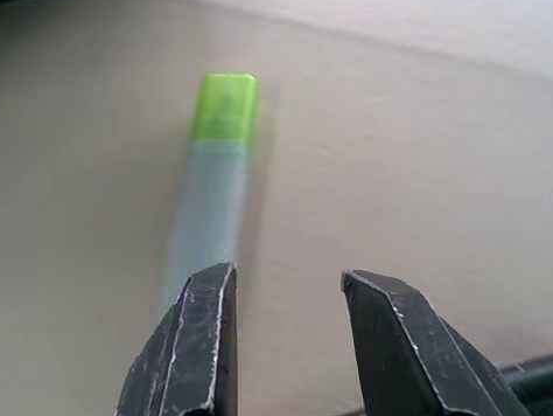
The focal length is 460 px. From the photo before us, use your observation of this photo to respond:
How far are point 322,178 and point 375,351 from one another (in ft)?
0.357

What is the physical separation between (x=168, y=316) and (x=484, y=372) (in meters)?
0.047

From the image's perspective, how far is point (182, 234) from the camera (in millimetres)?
169

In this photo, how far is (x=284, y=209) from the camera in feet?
0.577

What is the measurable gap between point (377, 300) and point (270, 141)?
0.393 feet

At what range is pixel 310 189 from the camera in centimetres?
17.9

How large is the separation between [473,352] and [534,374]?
8.9 centimetres

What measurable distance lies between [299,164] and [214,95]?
0.046 meters

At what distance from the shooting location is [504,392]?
0.200 ft

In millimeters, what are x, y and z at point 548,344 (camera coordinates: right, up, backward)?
(87, -44, -149)

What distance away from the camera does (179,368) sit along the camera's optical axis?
6.1 centimetres

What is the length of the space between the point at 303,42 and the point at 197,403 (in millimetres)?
184

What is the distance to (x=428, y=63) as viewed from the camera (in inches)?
7.90

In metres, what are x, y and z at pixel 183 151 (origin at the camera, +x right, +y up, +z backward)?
(-0.039, 0.023, -0.191)

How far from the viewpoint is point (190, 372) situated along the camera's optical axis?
0.197 ft

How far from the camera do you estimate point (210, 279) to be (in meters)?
0.081

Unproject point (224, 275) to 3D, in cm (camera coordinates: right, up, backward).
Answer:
(-0.9, -1.2, -8.3)

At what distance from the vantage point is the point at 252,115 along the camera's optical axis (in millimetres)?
192
